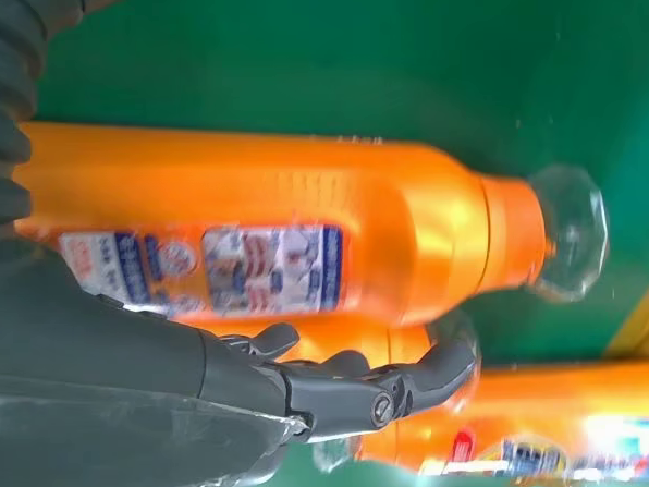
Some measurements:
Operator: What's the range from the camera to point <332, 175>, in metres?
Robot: 0.202 m
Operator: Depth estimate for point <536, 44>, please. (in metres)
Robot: 0.203 m
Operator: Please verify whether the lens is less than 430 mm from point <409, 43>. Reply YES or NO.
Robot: YES
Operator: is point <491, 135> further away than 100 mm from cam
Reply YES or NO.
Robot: YES
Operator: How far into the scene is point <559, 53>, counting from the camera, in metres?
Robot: 0.206 m
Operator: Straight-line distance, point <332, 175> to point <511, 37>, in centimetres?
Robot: 10.0 cm
